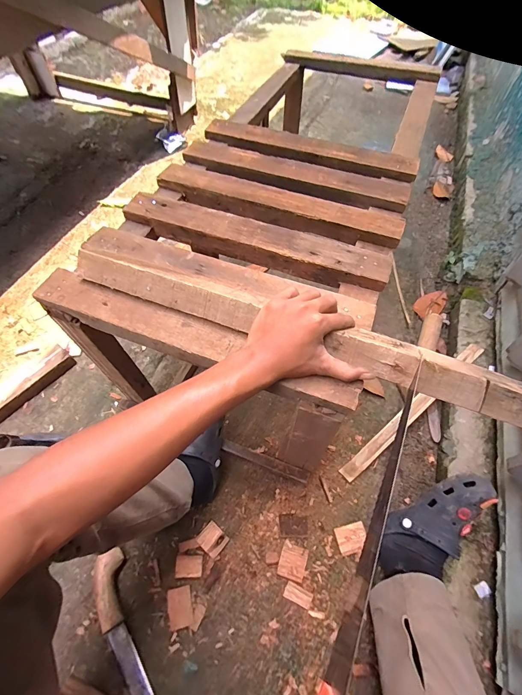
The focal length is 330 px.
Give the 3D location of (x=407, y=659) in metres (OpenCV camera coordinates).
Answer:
(0.208, 0.441, 0.460)

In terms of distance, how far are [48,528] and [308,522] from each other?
0.576 meters

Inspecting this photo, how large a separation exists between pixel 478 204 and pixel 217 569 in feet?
4.416

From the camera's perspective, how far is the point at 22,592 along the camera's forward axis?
0.278m

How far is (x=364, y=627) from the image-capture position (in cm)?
60.0

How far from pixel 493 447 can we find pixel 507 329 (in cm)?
30.0

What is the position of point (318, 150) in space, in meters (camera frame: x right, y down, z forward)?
(0.119, -0.409, 0.675)

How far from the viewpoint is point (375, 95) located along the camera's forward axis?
186.4 cm

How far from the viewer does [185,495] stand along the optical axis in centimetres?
56.4

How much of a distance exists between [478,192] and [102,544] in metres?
1.471

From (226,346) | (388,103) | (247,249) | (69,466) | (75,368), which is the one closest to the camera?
(69,466)

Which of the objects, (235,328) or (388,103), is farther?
(388,103)

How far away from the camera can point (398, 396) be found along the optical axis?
843mm

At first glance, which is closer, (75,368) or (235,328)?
(235,328)

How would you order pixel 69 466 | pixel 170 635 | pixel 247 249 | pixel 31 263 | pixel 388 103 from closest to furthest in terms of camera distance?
pixel 69 466 → pixel 247 249 → pixel 170 635 → pixel 31 263 → pixel 388 103

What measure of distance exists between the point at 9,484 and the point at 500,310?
1.047 m

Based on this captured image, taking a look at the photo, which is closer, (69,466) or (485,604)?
(69,466)

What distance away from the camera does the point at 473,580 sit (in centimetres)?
59.3

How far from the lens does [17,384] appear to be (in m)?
0.814

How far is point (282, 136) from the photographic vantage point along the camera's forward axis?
0.700 metres

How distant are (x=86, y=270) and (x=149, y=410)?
271 millimetres

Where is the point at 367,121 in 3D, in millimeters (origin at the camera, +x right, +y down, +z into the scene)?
(565, -1196, 1723)

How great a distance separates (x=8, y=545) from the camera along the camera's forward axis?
0.695 feet
